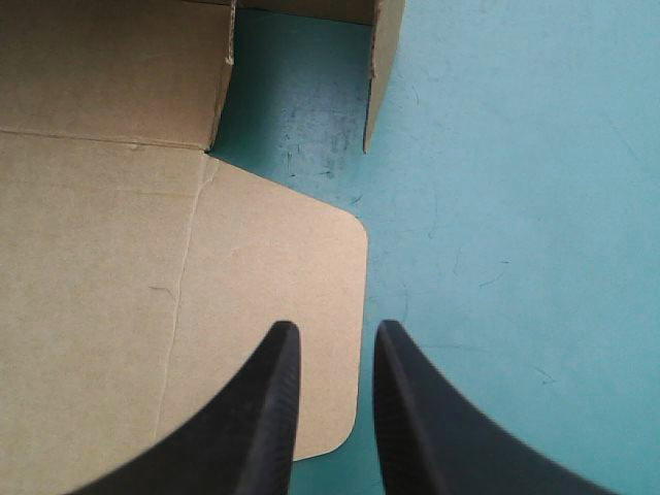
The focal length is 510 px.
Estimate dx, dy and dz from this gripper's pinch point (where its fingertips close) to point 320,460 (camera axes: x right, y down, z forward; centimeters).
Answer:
(-0.6, 8.6, 13.3)

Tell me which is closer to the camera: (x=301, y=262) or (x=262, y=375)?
(x=262, y=375)

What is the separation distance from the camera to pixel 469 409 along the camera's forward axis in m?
0.082

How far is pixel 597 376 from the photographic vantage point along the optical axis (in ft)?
0.877

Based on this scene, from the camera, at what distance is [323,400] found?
0.262 m

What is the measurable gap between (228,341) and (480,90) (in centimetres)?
20.6

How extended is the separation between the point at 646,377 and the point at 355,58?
239 mm

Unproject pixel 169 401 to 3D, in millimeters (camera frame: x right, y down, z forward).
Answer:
(-81, 90, 260)

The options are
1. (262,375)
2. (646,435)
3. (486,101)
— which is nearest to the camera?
(262,375)

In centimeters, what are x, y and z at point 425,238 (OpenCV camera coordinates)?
(5.4, 0.8, 28.4)

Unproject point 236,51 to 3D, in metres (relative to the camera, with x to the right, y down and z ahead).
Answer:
(-0.056, -0.105, 0.312)

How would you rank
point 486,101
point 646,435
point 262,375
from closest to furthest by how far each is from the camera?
point 262,375
point 646,435
point 486,101

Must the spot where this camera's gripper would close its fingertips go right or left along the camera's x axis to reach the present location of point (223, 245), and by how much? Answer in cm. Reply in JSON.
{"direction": "left", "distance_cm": 6.0}

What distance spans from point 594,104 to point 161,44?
0.263m

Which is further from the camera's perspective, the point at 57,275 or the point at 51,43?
the point at 51,43

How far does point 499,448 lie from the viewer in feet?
0.231

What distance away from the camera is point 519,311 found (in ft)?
0.902

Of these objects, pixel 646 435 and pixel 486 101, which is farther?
pixel 486 101

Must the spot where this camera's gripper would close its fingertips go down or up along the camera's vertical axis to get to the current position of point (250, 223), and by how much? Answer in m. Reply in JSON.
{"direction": "up", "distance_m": 0.032}

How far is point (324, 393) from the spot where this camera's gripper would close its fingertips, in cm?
15.1

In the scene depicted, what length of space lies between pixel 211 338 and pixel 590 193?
0.226 meters

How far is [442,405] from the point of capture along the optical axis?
83 millimetres

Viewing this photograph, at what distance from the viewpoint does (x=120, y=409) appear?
25.9 centimetres

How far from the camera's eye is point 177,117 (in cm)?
30.0

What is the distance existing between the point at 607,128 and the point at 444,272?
0.434 feet

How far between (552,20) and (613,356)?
20.3 cm

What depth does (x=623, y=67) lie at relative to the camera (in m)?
0.313
